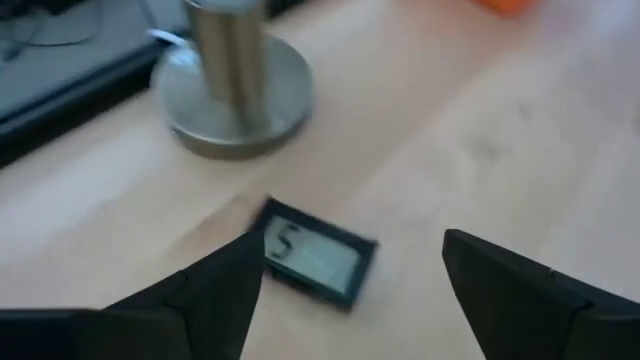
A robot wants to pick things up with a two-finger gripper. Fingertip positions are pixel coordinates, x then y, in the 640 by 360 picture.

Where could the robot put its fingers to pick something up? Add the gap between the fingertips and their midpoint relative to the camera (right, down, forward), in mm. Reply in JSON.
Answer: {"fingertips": [[278, 306], [329, 209]], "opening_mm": 55, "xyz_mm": [-8, 35, 161]}

